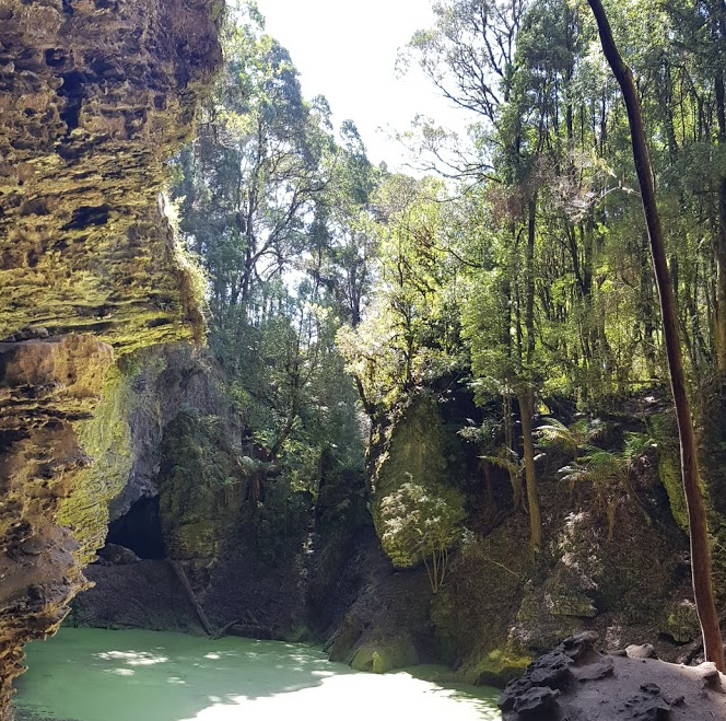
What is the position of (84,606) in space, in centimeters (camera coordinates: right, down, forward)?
(-601, 531, 1699)

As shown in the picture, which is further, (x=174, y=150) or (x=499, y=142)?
(x=499, y=142)

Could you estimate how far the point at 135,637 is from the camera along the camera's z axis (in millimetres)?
16313

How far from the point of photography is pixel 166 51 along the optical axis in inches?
278

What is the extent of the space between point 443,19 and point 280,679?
14083 mm

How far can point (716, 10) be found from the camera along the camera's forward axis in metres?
13.7

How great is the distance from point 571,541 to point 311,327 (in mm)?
16192

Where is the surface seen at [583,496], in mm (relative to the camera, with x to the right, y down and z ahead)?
(3499, 2185, 13357)

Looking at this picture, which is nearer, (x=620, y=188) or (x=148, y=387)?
(x=620, y=188)

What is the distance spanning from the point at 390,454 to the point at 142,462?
5.90 metres

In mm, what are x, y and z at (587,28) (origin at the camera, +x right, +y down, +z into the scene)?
(4043, -5989, 15995)

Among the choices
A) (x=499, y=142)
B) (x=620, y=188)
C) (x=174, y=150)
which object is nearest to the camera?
(x=174, y=150)

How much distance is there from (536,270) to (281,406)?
8401mm

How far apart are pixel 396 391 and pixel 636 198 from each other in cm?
583

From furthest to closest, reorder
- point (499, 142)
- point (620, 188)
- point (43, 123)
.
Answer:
point (499, 142), point (620, 188), point (43, 123)

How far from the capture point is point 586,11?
50.9 feet

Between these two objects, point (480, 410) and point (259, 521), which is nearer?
point (480, 410)

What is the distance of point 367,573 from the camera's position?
17.2 meters

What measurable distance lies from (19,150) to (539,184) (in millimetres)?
10954

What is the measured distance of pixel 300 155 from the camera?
96.0 feet

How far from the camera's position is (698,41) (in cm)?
1365

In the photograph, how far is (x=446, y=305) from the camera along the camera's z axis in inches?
632

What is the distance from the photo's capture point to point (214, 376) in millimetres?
21858
